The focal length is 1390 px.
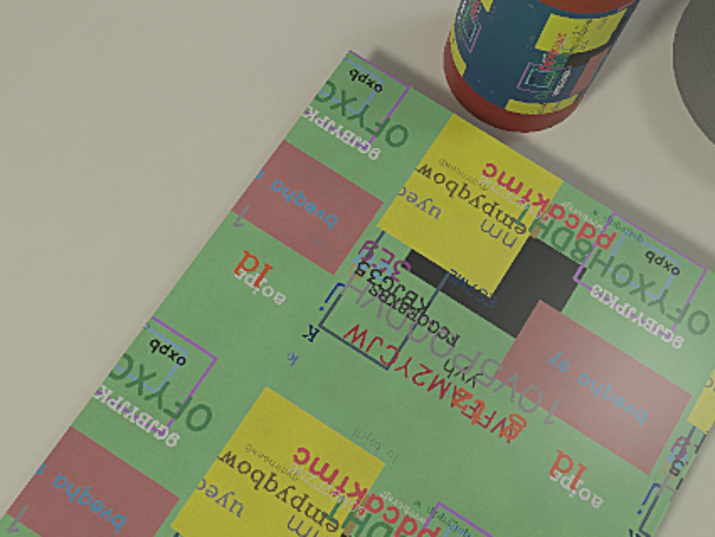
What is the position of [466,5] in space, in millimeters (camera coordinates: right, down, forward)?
(37, -90, 476)

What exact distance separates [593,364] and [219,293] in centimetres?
12.4

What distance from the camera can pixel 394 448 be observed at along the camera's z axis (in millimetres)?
440

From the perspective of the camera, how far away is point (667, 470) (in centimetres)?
44.8

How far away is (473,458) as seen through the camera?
1.449 feet

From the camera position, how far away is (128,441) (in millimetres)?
430

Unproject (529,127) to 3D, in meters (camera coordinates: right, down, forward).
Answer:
(0.063, -0.052, 0.507)

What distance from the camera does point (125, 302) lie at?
1.538 feet

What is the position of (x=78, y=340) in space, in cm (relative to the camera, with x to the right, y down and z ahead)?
(-9.2, 2.4, 46.2)

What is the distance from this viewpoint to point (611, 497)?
443 mm

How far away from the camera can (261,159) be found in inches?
19.46

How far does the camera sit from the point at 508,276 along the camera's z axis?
0.47 m

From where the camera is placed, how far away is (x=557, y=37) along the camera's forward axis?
1.470ft
